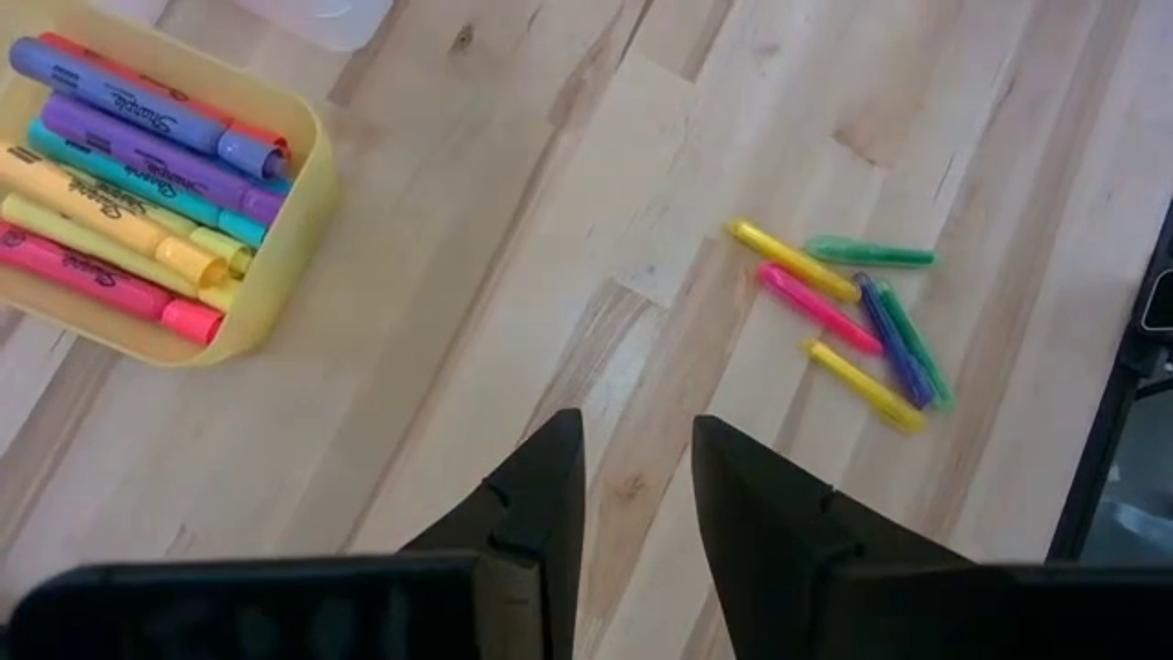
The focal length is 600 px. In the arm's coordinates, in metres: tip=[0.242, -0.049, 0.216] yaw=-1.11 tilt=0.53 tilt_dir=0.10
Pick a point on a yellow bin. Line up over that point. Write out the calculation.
Yellow bin: at (275, 257)
Where the gripper would land: (532, 427)
Offset right in the picture ≈ -0.120 m
Offset up in the picture ≈ 0.075 m
Picture right, in the arm's axes = (cos(yaw), sin(yaw)) = (cos(-1.11), sin(-1.11)) = (0.445, -0.896)
Picture up, in the arm's axes = (-sin(yaw), cos(yaw)) = (0.896, 0.445)
Move = offset right × picture right + offset up × picture up = -0.120 × (0.445, -0.896) + 0.075 × (0.896, 0.445) = (0.014, 0.141) m
Target = tip + move = (0.242, -0.049) + (0.014, 0.141) = (0.256, 0.092) m
Length of the move = √(0.014² + 0.141²) = 0.142 m
Already lined up (within 0.02 m)? 0.142 ≥ 0.02, so no
